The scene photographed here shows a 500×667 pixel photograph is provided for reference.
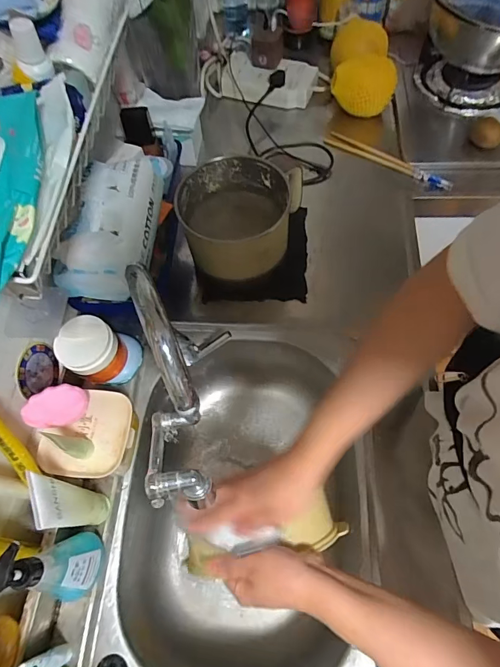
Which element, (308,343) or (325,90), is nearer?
(308,343)

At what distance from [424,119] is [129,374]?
79.6 centimetres

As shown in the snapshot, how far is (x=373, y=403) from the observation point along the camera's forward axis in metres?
0.349

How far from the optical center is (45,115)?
359 mm

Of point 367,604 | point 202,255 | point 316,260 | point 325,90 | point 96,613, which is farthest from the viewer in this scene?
point 325,90

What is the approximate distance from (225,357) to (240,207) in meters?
0.258

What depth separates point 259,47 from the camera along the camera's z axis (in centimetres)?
88.2

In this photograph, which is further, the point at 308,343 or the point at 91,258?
the point at 308,343

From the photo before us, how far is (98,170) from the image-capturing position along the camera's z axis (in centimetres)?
56.8

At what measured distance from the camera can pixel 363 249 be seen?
2.399 ft

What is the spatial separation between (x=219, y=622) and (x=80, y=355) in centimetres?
44.3

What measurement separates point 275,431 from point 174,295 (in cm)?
32.7

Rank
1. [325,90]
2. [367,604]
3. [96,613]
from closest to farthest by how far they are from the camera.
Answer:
[367,604]
[96,613]
[325,90]

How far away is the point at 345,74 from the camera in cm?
81.1

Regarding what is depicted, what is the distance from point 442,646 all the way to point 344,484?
0.229 metres

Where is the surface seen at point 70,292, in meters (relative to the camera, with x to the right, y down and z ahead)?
(-0.244, -0.055, 0.539)

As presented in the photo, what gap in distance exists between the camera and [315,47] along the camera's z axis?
984 millimetres

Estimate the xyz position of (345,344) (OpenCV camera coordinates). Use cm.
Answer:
(15.1, 1.9, 63.4)

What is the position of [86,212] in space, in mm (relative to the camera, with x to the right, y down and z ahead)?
(-223, -163, 545)

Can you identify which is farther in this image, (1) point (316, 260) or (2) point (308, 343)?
(1) point (316, 260)

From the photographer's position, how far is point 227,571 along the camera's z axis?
37.6cm

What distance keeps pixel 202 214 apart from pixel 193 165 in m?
0.237

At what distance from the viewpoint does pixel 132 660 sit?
0.458m
